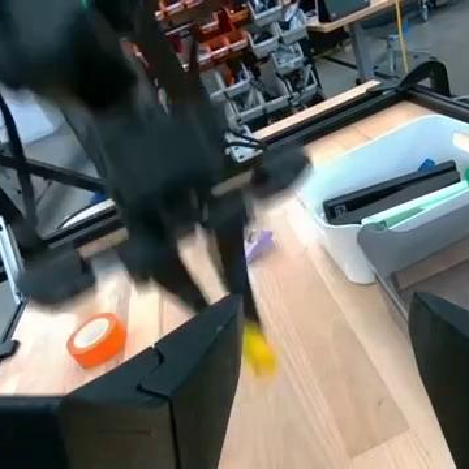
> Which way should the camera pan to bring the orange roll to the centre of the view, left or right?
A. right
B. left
B.
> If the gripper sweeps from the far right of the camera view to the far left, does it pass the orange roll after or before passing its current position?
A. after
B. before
A.
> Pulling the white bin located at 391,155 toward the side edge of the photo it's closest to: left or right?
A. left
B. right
B.
